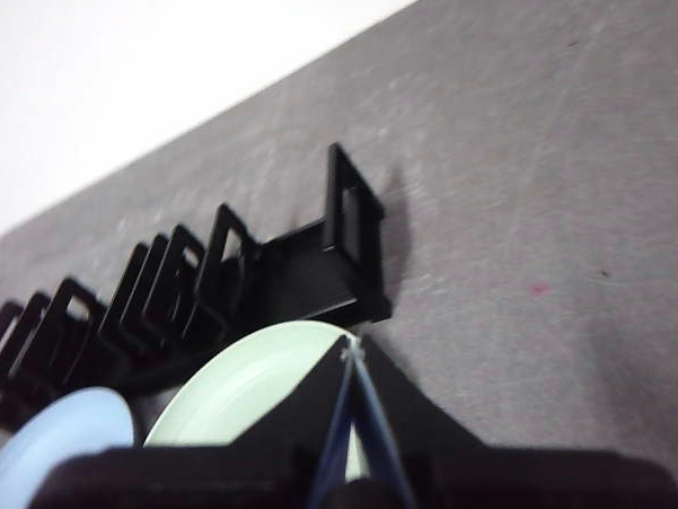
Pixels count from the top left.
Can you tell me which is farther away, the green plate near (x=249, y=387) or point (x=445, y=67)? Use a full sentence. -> Between the green plate near (x=249, y=387) and point (x=445, y=67), the more distant from the lens is point (x=445, y=67).
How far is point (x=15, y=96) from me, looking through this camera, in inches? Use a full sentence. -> Measured from the camera, point (x=15, y=96) is 32.4 in away.
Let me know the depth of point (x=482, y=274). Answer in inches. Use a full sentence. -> The distance between the lens and point (x=482, y=274) is 13.2 in.
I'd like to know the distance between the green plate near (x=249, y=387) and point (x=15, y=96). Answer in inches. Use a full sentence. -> As the crow flies, the green plate near (x=249, y=387) to point (x=15, y=96) is 28.3 in.
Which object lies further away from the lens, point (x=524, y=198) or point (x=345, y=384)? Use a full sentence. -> Of the pair point (x=524, y=198) and point (x=345, y=384), the one farther out is point (x=524, y=198).
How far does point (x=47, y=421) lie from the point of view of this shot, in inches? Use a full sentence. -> Point (x=47, y=421) lies at roughly 18.3 in from the camera.
